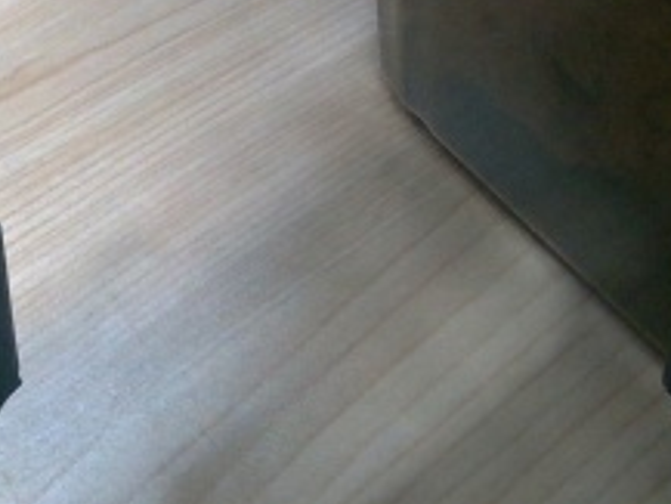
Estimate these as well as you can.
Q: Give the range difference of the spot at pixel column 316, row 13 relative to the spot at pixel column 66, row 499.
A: Roughly 0.05 meters farther from the camera.
